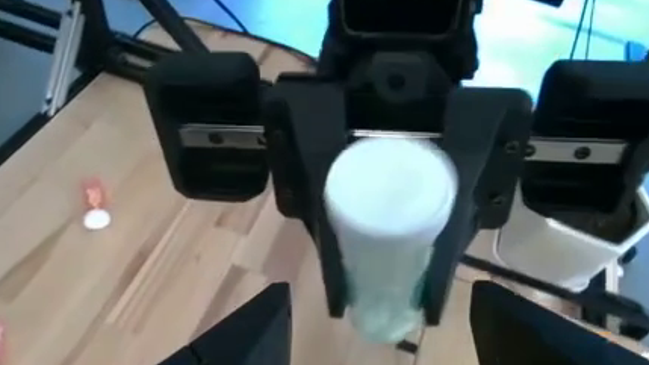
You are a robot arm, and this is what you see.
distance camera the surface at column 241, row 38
82.9cm
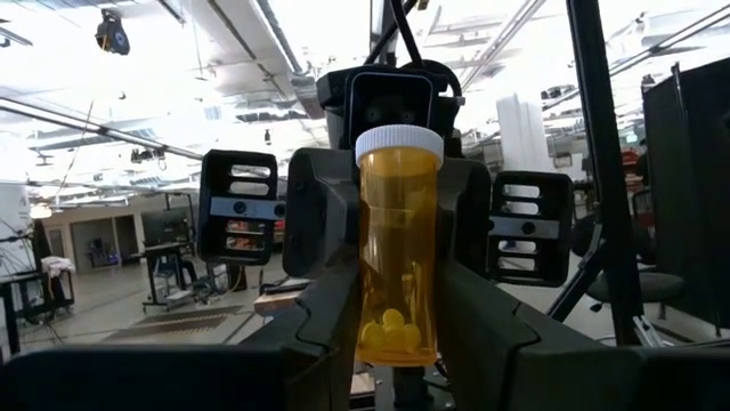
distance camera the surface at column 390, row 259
9.1cm
